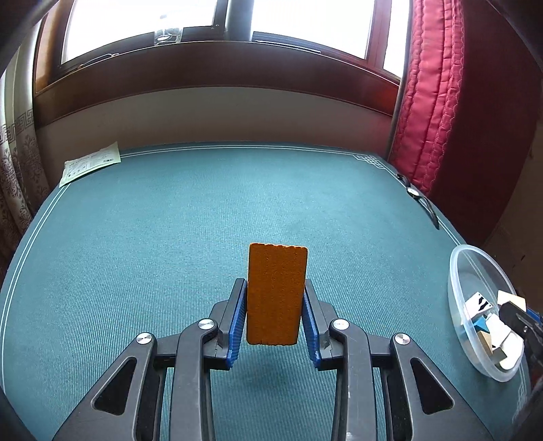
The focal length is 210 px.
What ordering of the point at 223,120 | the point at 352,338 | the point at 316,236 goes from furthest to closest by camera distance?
the point at 223,120
the point at 316,236
the point at 352,338

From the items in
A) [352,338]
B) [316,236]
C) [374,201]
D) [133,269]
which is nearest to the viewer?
[352,338]

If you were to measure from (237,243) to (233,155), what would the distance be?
8.55 inches

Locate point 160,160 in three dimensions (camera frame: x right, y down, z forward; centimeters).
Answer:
(-20.1, -12.4, 32.3)

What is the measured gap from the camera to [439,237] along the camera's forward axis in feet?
0.92

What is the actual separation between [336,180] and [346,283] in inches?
8.35

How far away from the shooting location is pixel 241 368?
0.413 ft

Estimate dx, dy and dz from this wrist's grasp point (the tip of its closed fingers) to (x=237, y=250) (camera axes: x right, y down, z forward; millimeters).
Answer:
(-34, -14, 77)

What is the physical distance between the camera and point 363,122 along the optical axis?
19.62 inches

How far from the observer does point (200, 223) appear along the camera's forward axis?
227 millimetres

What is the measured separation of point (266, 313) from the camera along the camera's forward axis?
10.4cm

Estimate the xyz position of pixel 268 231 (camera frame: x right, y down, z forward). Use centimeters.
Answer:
(-0.4, 0.2, 23.3)

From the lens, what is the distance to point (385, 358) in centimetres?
6.2

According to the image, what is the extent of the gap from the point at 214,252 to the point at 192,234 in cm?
3.6

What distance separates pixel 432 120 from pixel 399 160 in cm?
15.5

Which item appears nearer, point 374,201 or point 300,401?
point 300,401

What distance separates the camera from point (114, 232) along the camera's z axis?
194mm

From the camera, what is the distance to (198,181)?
0.29m

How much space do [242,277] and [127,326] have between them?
0.11 meters

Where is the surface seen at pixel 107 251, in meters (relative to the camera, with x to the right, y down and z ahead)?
(-0.178, 0.023, 0.174)

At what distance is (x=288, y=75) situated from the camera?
385mm

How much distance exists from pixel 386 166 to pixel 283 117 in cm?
28.7

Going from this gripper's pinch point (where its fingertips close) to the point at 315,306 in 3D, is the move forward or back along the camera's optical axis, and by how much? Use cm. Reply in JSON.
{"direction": "back", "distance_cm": 3.8}

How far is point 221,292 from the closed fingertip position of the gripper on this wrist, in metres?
0.06

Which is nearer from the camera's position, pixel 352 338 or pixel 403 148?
pixel 352 338

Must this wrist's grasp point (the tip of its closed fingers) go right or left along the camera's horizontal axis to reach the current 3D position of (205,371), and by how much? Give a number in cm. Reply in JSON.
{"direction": "left", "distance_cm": 2.2}

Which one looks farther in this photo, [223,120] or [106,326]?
[223,120]
